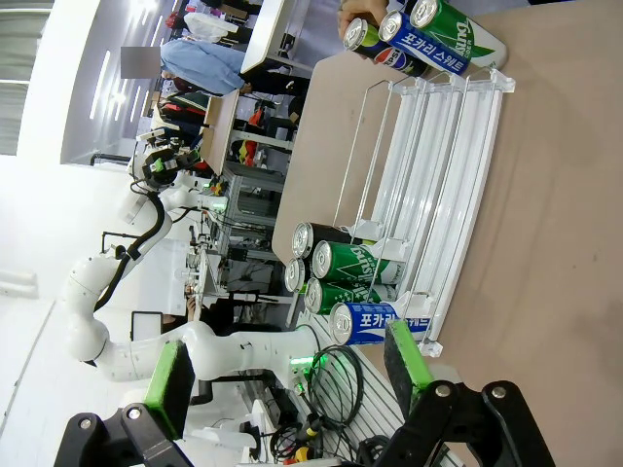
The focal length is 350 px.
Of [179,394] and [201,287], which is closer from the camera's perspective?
[179,394]

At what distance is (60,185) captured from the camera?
3444 mm

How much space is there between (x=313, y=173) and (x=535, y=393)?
705 millimetres

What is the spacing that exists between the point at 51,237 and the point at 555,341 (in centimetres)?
477.6

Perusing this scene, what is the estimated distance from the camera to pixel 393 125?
0.601 meters

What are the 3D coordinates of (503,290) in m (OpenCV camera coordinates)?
(0.226, 0.057, 0.371)

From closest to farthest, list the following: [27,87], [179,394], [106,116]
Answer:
1. [179,394]
2. [27,87]
3. [106,116]

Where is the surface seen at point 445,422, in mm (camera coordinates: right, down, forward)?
(37, 51, 85)

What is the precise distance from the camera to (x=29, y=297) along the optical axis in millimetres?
3543

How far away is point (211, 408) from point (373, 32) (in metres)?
3.708

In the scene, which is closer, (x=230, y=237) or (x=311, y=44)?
(x=230, y=237)

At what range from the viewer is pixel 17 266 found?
134.41 inches

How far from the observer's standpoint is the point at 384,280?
0.517m

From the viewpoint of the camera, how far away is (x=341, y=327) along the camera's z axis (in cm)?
41.6

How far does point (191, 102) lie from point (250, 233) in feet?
6.192

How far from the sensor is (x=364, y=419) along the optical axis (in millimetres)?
792

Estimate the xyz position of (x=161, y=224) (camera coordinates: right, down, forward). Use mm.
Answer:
(-416, -48, 910)

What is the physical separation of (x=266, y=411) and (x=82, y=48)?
427.2 centimetres

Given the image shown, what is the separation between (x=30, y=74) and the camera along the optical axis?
2.899m

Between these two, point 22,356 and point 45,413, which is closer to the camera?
point 45,413

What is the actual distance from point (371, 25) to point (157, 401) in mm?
539

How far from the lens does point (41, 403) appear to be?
2228 mm

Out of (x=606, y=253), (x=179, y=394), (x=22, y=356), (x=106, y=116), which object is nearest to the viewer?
(x=179, y=394)
